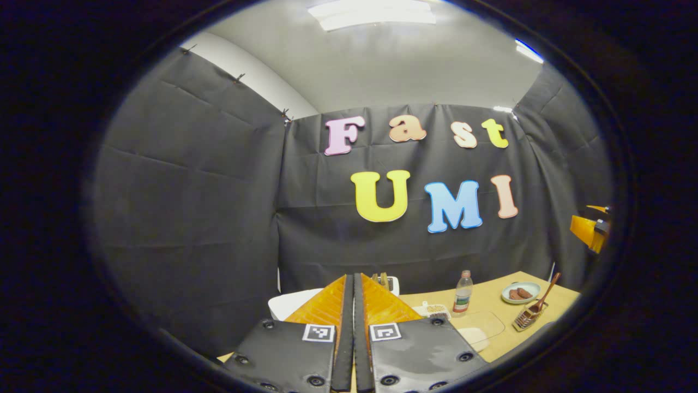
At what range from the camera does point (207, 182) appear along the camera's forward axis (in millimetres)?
678

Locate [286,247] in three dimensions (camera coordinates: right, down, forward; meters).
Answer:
(-0.438, 0.368, 1.074)

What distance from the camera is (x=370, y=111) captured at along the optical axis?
1202 millimetres

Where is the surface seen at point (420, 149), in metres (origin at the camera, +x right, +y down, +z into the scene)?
(0.446, -0.366, 1.027)

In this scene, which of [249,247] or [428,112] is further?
[428,112]

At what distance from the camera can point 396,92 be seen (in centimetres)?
233.7

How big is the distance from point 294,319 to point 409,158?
1.089 metres

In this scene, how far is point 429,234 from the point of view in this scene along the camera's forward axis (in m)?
0.897

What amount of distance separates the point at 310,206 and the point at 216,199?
592 millimetres

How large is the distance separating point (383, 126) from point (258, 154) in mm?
914

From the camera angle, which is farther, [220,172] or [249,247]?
[249,247]

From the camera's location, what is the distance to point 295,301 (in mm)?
396

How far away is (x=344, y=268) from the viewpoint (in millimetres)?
957

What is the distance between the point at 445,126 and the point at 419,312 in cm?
128.9

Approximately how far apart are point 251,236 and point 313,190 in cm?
53.2

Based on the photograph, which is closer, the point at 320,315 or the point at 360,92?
the point at 320,315

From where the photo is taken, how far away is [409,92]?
225.8 cm

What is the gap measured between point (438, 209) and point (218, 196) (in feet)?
4.090

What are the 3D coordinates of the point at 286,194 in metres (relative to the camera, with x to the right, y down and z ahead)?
(-0.469, -0.043, 1.181)

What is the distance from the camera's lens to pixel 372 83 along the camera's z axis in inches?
87.73

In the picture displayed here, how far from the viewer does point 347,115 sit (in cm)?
124.1

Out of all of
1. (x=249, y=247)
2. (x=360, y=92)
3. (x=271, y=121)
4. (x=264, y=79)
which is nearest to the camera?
(x=249, y=247)

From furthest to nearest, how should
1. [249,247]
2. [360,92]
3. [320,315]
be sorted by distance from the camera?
[360,92] > [249,247] > [320,315]
